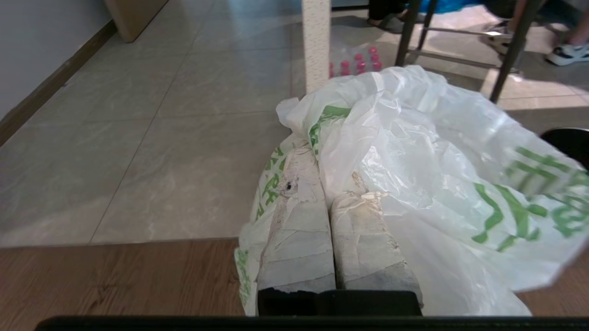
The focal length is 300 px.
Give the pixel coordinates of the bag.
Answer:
(414, 151)

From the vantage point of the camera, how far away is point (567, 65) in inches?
55.60

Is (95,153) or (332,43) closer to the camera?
(95,153)

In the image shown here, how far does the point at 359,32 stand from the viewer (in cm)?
178.8

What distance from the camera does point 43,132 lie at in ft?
4.183

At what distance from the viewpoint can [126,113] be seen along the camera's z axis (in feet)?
4.388

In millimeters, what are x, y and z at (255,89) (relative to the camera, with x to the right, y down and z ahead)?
(-192, -375, 1413)

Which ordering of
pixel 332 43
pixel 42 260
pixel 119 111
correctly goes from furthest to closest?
pixel 332 43 → pixel 119 111 → pixel 42 260

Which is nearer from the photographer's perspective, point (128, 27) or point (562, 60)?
point (562, 60)

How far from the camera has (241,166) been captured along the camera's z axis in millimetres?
1068

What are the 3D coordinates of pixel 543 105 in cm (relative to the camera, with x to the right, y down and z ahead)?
(102.4, -26.2, 121.3)

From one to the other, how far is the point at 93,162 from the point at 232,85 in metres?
0.685

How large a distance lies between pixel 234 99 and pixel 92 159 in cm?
61.7

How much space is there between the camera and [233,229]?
885 mm

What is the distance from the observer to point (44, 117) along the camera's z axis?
1.347 metres

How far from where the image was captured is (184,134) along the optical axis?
1.211 m

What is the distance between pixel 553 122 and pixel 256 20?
175.0 cm

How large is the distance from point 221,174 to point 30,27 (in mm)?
1257
